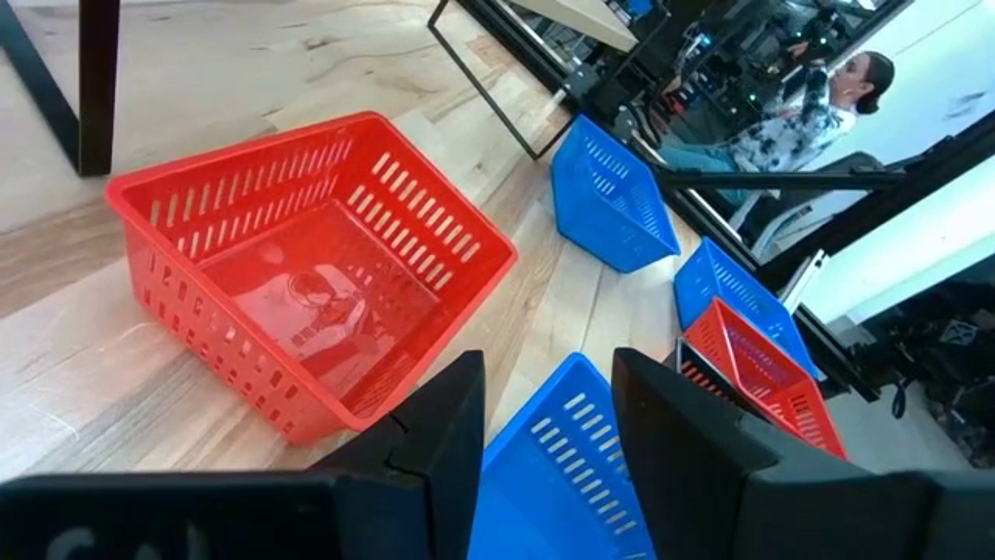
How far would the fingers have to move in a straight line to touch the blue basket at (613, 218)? That's about 14.2 inches.
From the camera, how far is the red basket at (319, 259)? Approximately 10.6 inches.
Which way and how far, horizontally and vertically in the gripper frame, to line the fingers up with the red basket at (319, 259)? The gripper should go 4.3 inches left and 0.9 inches down.
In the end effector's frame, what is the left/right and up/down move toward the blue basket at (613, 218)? Go 3.4 inches right and 1.7 inches down.
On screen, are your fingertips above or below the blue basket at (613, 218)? In the camera image, the fingertips are below the blue basket at (613, 218).
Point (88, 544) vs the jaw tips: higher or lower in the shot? In the shot, point (88, 544) appears lower than the jaw tips.
